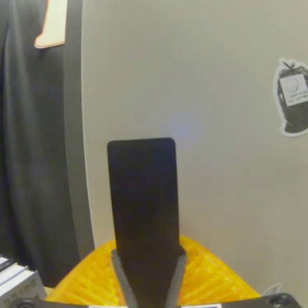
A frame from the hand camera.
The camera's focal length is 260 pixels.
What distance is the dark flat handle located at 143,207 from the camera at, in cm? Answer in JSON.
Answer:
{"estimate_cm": 12.1}
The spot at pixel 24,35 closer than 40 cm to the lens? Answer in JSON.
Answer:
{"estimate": false}
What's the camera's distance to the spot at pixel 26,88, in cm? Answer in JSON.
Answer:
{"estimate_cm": 73.5}
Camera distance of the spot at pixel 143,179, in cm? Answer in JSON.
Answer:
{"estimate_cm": 12.1}
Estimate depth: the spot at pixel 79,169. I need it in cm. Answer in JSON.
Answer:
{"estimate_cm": 16.5}
